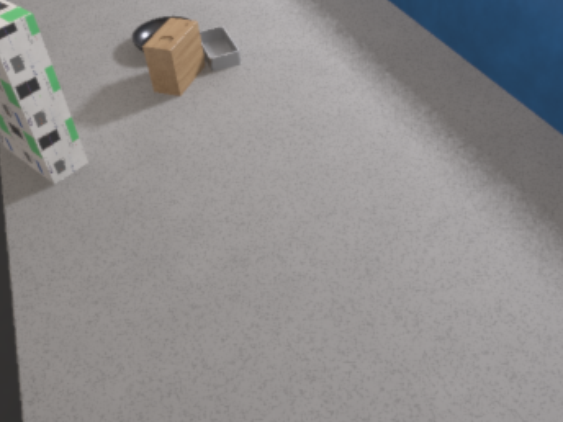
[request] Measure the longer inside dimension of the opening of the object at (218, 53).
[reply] 85 mm
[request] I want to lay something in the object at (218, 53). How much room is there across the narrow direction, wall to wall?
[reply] 43 mm
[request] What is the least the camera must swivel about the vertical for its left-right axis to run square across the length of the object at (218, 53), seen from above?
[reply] 17 deg
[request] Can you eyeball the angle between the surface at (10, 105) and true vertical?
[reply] 0 deg
